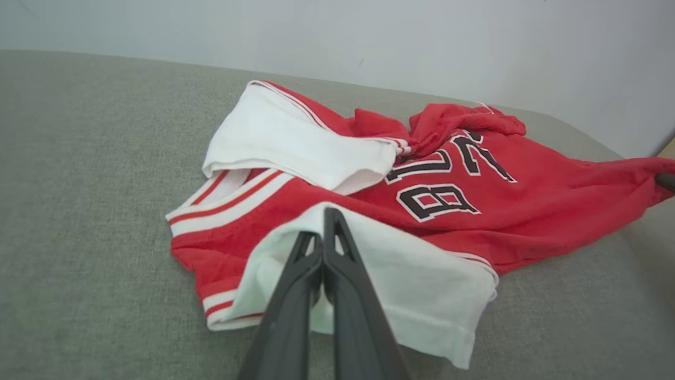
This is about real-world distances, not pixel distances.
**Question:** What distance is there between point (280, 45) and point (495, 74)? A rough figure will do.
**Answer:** 505 millimeters

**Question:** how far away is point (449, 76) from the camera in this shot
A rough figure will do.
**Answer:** 690 millimeters

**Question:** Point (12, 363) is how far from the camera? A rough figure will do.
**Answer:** 98 millimeters

